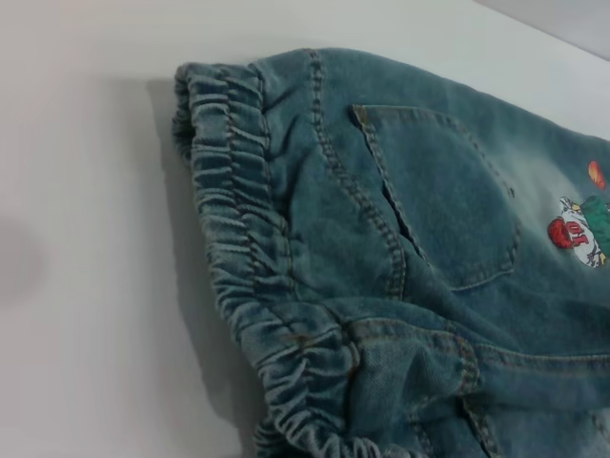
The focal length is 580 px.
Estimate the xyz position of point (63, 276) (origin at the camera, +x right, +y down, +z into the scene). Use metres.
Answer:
(-0.082, 0.016, 0.205)

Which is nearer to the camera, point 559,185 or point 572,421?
point 572,421

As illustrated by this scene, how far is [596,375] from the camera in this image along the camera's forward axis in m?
0.316

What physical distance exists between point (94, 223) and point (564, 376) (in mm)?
241

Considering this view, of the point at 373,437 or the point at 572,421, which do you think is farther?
the point at 572,421

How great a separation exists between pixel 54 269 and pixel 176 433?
0.072 m

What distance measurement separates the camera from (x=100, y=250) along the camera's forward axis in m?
0.217

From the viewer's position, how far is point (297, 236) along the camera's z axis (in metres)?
0.260

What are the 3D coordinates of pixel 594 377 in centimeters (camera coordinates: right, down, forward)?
(15.9, 7.8, 31.5)

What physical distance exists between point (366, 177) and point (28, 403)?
0.198m

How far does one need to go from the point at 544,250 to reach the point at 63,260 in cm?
33.1

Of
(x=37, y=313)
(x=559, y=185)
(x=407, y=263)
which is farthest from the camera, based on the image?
(x=559, y=185)

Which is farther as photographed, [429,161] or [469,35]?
[469,35]

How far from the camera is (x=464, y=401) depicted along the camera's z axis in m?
0.276

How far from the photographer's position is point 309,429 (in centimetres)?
20.6

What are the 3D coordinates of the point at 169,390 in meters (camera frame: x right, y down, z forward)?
(-0.047, 0.057, 0.211)

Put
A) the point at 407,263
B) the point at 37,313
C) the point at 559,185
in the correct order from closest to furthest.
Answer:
1. the point at 37,313
2. the point at 407,263
3. the point at 559,185

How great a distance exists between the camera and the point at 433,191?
358 millimetres

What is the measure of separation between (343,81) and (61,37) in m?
0.151

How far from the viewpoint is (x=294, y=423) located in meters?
0.205

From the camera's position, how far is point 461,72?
46.8 cm

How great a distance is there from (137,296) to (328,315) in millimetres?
77

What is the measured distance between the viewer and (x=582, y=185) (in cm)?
52.3
